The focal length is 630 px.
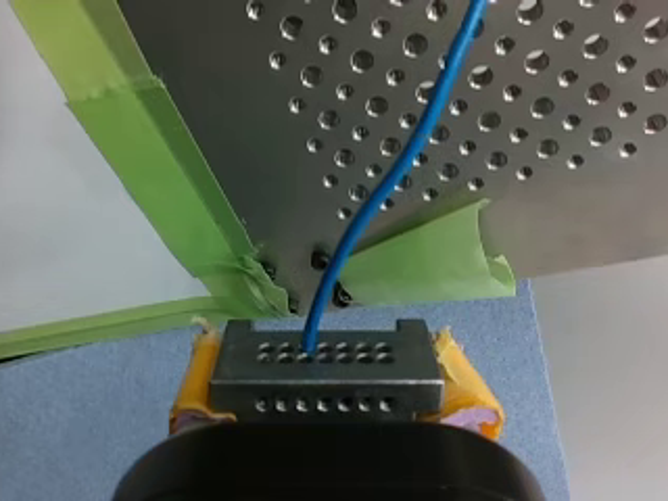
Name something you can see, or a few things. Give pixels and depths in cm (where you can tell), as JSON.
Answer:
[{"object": "blue cable", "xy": [370, 209]}, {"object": "counter", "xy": [545, 188], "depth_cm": 28.0}]

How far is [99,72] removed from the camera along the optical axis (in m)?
0.25

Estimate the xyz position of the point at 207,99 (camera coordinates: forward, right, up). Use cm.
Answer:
(25.5, -5.1, 6.1)

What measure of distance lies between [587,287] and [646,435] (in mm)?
205

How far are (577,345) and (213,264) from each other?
0.869 ft

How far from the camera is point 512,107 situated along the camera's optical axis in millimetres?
251

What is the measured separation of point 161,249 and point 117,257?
27 millimetres

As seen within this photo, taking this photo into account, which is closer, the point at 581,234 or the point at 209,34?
the point at 209,34

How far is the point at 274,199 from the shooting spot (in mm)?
293

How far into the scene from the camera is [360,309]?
1.202 ft

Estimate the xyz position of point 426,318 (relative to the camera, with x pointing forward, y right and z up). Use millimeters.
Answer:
(389, 57, -42)

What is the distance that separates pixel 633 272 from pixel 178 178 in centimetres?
27.9

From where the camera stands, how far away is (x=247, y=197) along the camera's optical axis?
0.963ft

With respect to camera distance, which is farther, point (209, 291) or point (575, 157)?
point (209, 291)

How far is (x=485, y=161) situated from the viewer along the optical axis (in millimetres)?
271

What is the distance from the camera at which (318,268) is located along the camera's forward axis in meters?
0.32

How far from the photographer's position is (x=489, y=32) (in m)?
0.23

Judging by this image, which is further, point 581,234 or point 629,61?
point 581,234
